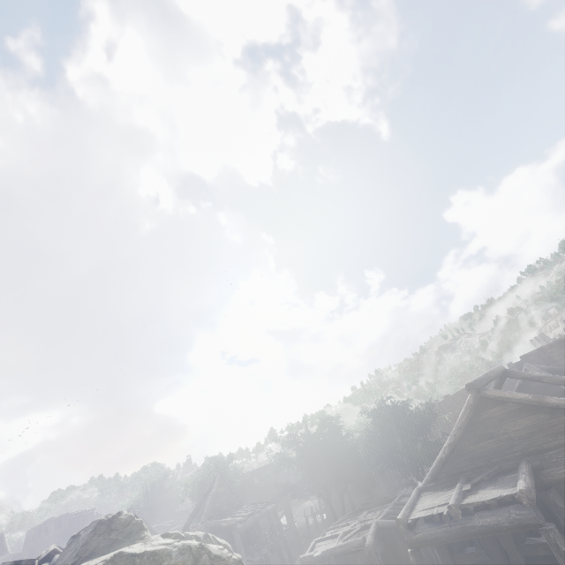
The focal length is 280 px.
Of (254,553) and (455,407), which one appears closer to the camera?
(254,553)

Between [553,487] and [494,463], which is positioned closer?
[553,487]

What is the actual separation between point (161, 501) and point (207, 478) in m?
27.1

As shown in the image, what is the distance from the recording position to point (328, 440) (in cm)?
3450

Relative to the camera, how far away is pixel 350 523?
19.7 meters

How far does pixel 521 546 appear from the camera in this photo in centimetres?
957

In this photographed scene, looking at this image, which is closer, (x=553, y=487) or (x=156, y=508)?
(x=553, y=487)

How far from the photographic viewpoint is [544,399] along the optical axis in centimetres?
995

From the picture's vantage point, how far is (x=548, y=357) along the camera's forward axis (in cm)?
2653

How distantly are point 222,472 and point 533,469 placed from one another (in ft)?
125

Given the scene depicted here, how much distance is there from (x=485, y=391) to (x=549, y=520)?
161 inches

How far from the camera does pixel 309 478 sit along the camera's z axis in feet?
106

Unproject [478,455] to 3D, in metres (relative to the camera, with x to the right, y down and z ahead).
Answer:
(7.71, 6.81, 11.14)

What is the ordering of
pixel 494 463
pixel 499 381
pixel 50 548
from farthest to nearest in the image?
1. pixel 499 381
2. pixel 494 463
3. pixel 50 548

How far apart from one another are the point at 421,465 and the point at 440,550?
20.1m

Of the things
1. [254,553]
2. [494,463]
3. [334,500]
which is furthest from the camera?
[334,500]

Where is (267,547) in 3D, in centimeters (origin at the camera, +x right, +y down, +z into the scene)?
(-128, 2199, 2342)

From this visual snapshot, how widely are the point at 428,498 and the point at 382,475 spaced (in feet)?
105

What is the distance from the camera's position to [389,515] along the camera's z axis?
62.0ft

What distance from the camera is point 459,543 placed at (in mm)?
11086

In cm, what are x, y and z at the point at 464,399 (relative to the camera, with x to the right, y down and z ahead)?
(4021, 2580, 6231)

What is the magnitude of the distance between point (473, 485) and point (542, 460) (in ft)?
8.09

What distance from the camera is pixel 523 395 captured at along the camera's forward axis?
10.4 metres
